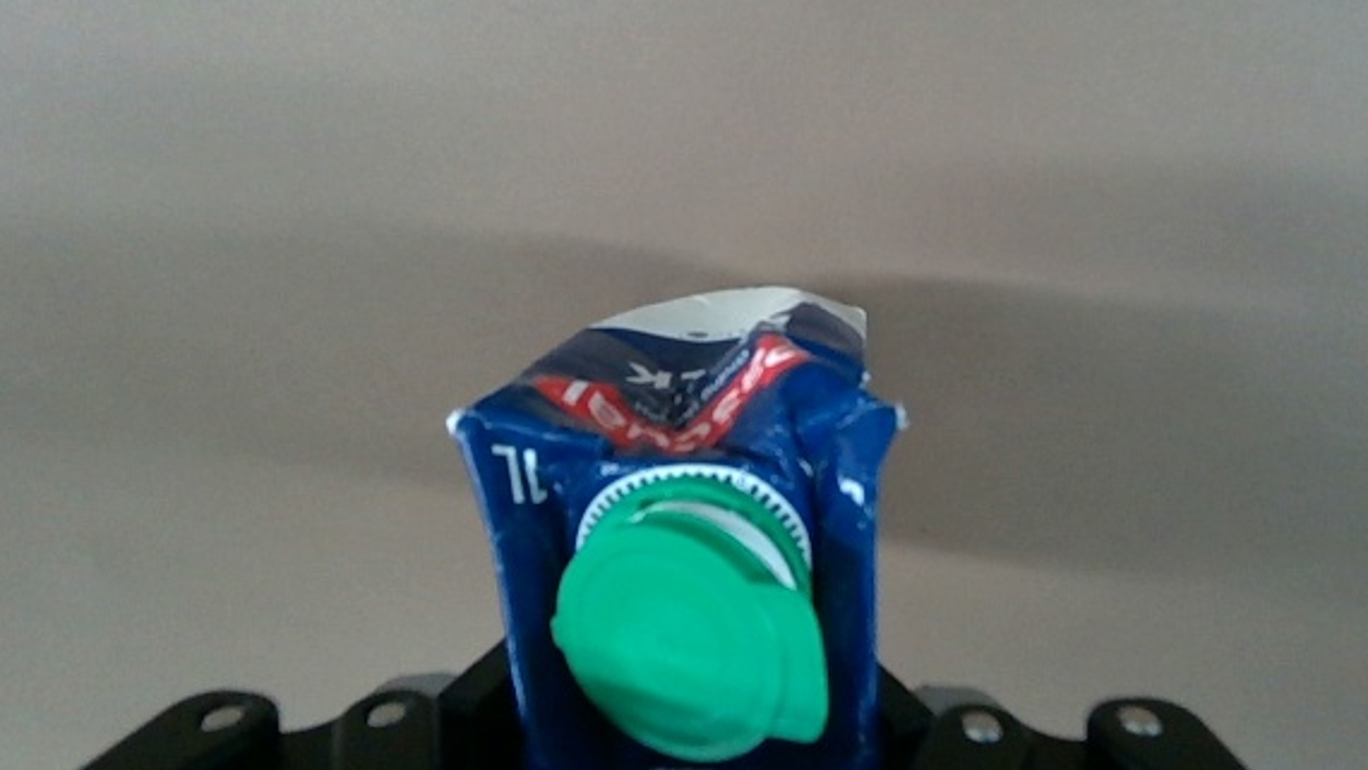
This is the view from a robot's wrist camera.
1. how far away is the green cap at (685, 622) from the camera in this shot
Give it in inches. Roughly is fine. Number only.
4
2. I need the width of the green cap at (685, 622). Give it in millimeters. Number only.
30
